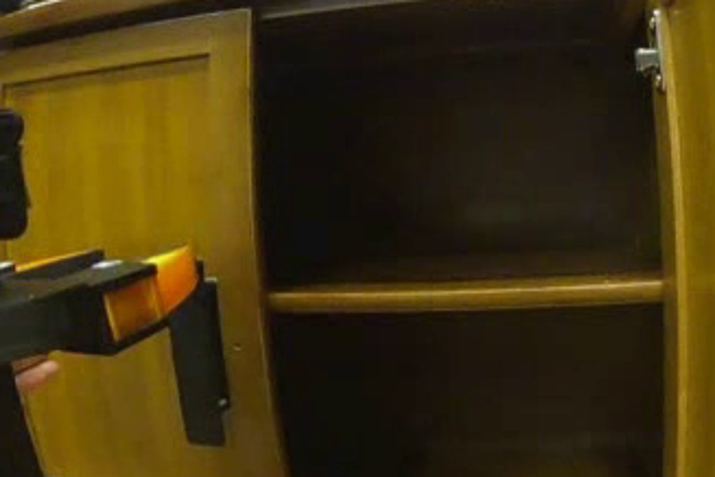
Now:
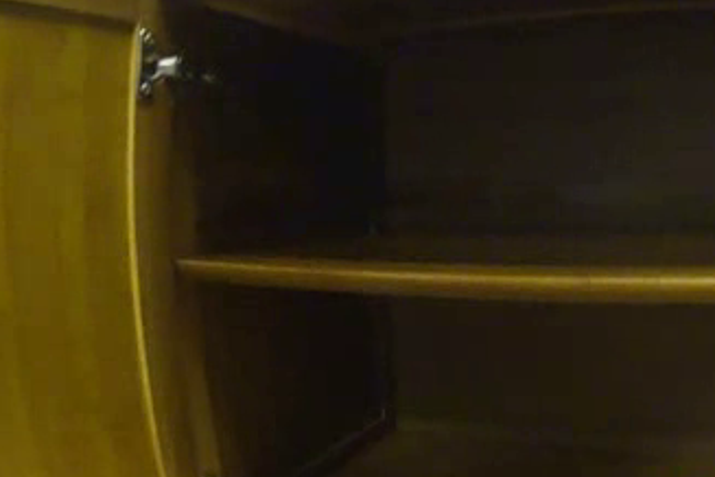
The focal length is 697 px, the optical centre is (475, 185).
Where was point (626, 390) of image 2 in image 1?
[416, 395]
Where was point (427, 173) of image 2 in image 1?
hidden
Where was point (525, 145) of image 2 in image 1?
[310, 178]
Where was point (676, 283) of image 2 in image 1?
[384, 295]
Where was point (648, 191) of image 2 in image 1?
[418, 217]
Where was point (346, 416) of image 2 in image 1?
hidden
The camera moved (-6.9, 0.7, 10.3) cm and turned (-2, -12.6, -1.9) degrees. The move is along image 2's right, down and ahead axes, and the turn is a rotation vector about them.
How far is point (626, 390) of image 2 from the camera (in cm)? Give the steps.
In image 1: (416, 395)
Lens distortion: too large to triangulate
Depth ≈ 76.1 cm
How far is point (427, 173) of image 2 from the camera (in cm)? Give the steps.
In image 1: hidden, so can't triangulate
Depth ≈ 80.7 cm
